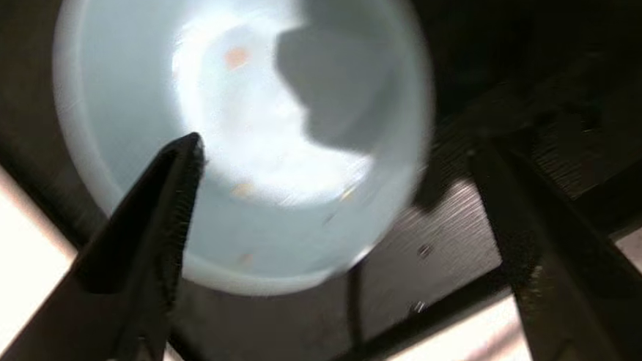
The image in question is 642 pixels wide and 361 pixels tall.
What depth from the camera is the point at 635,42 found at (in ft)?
0.539

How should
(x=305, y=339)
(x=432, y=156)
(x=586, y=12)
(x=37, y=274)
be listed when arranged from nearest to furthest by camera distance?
(x=586, y=12), (x=432, y=156), (x=305, y=339), (x=37, y=274)

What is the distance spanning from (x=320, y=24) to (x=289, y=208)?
8.2 cm

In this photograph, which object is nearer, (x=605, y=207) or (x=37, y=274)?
(x=605, y=207)

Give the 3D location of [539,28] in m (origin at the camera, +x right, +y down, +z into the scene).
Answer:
(0.078, -0.055, 0.172)

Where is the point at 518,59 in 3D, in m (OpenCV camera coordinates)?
(0.073, -0.045, 0.177)

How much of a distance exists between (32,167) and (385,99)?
0.696ft

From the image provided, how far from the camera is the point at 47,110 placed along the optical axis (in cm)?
25.3

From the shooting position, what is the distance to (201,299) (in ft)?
0.865

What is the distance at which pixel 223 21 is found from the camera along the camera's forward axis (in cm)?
19.9

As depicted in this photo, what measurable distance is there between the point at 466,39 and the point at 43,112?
22.2cm

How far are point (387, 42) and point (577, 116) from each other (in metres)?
0.076

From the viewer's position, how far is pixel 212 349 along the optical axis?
27.6cm

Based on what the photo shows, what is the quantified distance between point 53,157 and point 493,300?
0.793 feet

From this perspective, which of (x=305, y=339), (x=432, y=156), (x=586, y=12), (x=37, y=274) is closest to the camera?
(x=586, y=12)

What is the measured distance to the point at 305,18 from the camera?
19.2cm

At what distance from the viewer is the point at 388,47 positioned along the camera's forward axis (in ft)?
0.613

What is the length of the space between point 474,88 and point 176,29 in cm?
12.5

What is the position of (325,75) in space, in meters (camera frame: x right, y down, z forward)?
(0.001, -0.045, 0.200)

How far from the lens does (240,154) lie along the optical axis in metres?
0.217

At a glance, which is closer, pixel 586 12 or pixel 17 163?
pixel 586 12

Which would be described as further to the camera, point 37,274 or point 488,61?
point 37,274

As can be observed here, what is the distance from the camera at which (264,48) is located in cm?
20.1
